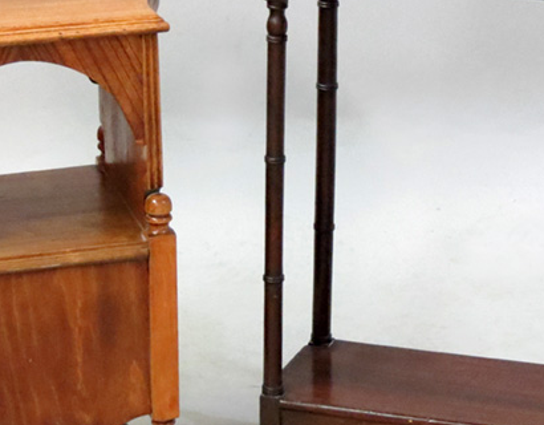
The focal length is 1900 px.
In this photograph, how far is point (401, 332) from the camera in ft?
15.4

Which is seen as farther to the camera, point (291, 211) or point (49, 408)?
point (291, 211)

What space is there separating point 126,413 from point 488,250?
1.63 metres

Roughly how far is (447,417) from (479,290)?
3.82 feet

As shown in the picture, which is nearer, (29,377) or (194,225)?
(29,377)

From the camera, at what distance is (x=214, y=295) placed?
16.0 feet

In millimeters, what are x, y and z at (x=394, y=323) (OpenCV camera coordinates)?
(307, 277, 4743)

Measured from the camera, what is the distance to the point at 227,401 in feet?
14.4

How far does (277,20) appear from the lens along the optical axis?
3.54 m

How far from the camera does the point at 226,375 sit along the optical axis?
14.8 ft

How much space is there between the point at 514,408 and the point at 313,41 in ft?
6.06

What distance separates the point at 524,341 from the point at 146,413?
4.09ft

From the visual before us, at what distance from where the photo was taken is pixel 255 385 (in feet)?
14.6

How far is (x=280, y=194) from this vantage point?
12.1 ft

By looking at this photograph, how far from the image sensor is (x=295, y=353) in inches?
179

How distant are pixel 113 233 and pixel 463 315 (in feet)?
4.52

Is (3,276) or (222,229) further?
(222,229)

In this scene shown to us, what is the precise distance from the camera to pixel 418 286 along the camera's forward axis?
491cm

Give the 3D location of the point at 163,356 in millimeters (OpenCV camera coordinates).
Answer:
(-210, 280, 3698)

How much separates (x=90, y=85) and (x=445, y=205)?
1077 mm

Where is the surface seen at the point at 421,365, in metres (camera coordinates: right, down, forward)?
(0.31, 0.32, 4.00)
